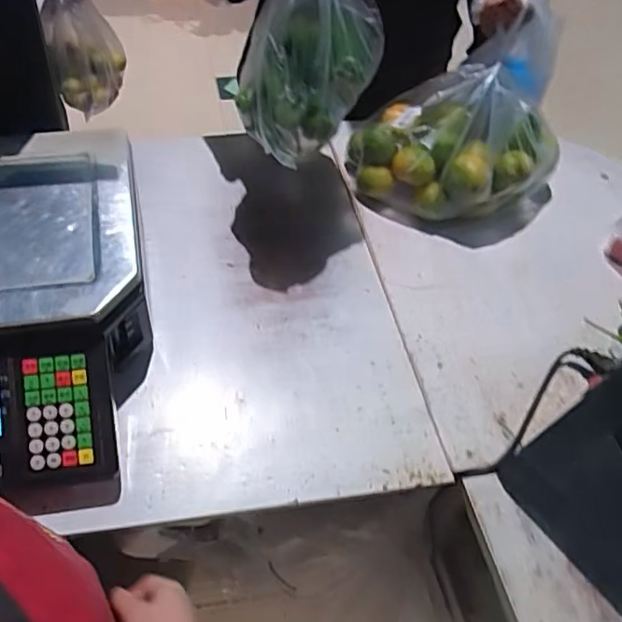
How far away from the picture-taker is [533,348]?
32.85 inches

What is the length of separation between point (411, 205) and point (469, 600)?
58.7cm

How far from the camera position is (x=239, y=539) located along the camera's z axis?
1034 millimetres

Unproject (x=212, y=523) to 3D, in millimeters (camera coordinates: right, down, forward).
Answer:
(-172, 361, 1010)

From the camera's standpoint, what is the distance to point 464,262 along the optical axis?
906mm

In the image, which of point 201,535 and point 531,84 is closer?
point 531,84

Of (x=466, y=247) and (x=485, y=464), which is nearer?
(x=485, y=464)

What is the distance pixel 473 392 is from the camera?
2.589ft

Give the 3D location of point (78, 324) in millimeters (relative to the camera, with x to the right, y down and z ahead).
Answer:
(-246, 15, 596)

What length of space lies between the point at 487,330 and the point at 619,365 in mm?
151

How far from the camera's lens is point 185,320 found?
78.5 cm

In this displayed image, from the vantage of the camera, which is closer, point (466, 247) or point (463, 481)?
point (463, 481)

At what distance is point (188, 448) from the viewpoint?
697 millimetres

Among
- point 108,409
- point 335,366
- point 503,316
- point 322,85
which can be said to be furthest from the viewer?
point 503,316

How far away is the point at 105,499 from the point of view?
63.5 centimetres

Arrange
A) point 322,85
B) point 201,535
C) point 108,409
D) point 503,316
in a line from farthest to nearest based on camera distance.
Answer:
point 201,535, point 503,316, point 322,85, point 108,409

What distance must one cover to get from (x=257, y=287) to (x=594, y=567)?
1.631 feet

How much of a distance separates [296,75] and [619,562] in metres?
0.621

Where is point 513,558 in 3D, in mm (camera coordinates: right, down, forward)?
(209, 263, 687)

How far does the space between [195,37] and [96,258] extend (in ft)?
7.400

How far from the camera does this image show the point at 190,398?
0.729 m

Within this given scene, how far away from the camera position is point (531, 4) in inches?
31.06

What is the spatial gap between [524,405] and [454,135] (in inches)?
14.99
